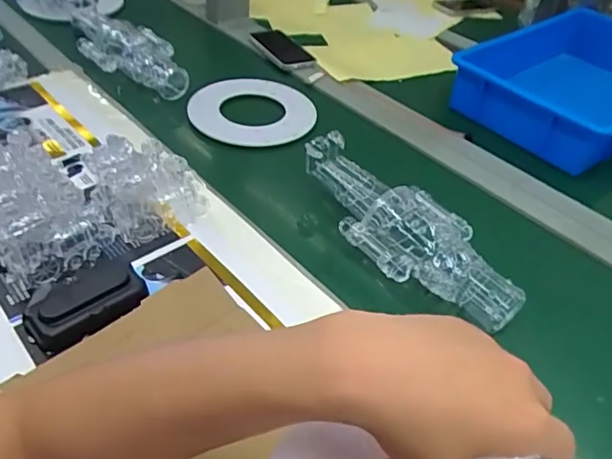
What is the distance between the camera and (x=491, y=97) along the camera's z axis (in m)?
0.76

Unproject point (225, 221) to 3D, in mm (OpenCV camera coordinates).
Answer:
(-95, -10, 603)

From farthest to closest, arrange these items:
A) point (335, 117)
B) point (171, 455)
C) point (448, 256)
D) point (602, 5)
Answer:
point (602, 5)
point (335, 117)
point (448, 256)
point (171, 455)

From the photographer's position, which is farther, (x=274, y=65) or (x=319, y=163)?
(x=274, y=65)

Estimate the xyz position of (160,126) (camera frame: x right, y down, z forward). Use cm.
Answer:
(-22.9, -16.3, 80.6)

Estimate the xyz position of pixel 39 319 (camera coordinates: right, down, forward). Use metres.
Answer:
(-0.235, 0.080, 0.452)

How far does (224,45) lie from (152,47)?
0.777 ft

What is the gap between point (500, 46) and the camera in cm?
85.1

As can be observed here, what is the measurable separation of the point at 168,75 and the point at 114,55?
0.422ft

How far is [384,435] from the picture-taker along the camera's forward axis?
246 millimetres

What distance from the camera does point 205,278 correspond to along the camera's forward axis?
1.700 ft

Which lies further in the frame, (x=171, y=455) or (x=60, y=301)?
(x=60, y=301)

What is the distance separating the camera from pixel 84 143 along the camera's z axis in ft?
2.25

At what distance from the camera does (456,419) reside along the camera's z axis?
244 mm

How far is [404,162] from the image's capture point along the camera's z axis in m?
0.71

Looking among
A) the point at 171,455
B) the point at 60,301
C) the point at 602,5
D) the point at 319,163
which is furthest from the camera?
the point at 602,5

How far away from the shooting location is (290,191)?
0.76m

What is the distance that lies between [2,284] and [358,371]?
0.41 meters

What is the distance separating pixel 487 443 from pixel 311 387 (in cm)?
9.1

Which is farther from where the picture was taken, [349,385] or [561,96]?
[561,96]

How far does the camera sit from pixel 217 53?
108.5 cm

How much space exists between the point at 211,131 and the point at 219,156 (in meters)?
0.04

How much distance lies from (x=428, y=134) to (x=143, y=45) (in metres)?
0.47
